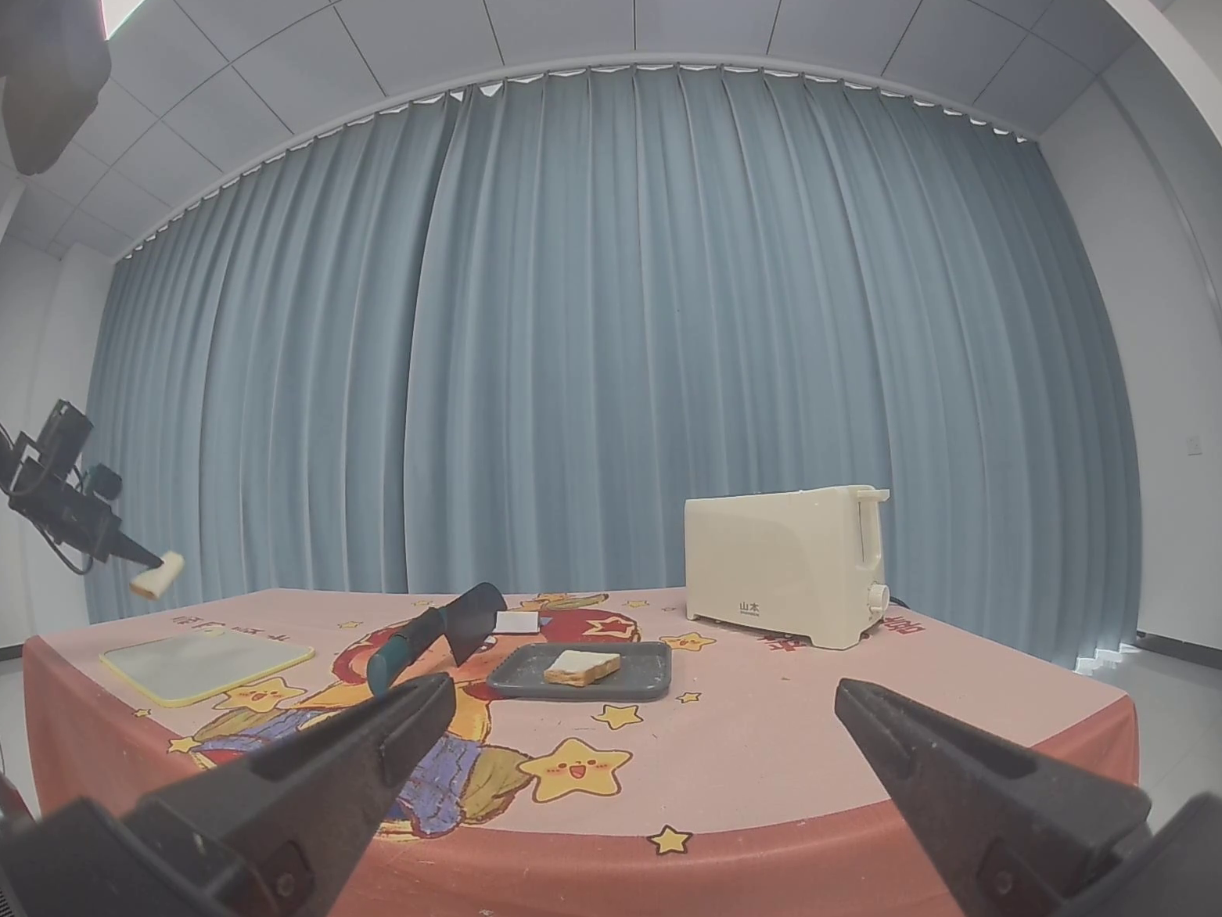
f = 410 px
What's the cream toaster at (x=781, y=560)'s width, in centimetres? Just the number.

14.9

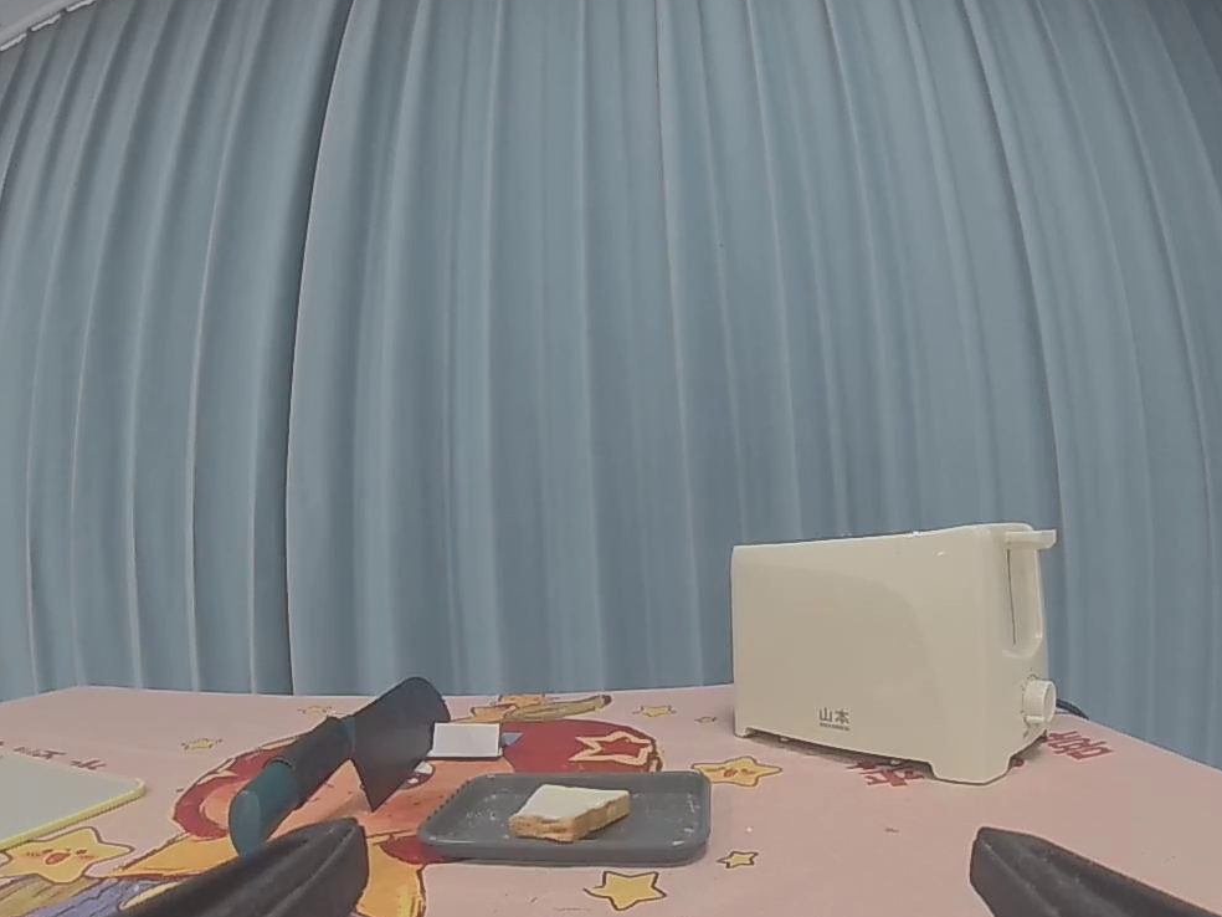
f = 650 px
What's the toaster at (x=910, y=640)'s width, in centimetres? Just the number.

14.9

